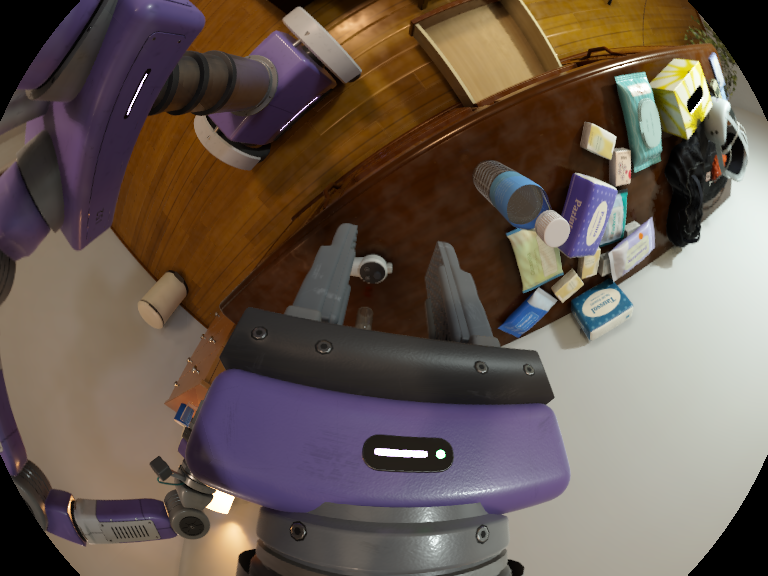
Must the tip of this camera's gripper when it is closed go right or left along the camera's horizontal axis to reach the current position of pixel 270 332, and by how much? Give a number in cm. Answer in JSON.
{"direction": "left", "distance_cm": 3.5}

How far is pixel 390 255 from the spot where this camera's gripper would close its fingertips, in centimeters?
34.3

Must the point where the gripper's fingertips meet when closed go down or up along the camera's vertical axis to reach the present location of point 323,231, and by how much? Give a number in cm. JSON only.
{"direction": "up", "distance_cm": 8.7}

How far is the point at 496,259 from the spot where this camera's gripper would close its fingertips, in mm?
404

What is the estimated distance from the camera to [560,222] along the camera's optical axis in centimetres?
19.6

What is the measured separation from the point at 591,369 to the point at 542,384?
1.987ft

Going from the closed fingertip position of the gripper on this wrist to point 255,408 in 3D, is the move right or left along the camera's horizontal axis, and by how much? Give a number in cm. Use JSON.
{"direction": "left", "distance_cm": 3.2}

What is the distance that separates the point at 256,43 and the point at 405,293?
3.963 ft

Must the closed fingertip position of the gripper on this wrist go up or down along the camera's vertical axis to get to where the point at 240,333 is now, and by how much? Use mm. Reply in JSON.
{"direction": "down", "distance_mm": 33}

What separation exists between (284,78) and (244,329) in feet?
2.51

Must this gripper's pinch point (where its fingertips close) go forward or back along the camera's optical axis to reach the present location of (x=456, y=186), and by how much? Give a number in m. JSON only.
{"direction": "forward", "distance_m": 0.247}

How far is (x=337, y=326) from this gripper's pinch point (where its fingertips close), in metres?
0.09

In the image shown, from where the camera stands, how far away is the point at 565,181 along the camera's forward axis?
364 mm

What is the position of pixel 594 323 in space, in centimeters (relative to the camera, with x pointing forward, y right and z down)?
(44.9, 50.0, 8.4)

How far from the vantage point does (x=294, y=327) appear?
0.210 feet

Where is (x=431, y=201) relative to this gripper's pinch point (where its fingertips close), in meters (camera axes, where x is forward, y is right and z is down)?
(0.268, 0.078, -0.130)

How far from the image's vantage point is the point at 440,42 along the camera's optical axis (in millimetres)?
588

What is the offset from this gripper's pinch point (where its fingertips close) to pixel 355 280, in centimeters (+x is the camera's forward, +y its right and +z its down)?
(38.2, -6.6, 0.6)

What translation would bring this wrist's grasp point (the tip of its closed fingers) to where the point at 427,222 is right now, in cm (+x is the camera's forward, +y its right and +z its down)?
(29.3, 7.4, -9.8)

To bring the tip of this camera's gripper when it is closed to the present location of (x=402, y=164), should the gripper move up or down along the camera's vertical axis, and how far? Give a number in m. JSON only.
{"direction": "up", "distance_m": 0.186}
